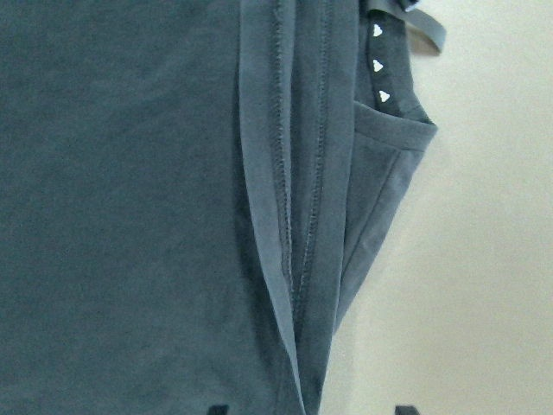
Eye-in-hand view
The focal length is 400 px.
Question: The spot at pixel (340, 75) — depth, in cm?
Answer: 22.7cm

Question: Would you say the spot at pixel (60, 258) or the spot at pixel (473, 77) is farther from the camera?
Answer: the spot at pixel (473, 77)

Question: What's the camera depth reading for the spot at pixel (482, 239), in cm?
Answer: 23.8cm

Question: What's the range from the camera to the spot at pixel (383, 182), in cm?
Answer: 22.3cm

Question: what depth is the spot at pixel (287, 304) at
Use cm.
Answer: 20.8cm

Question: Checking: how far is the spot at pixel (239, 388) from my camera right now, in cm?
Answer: 21.0cm

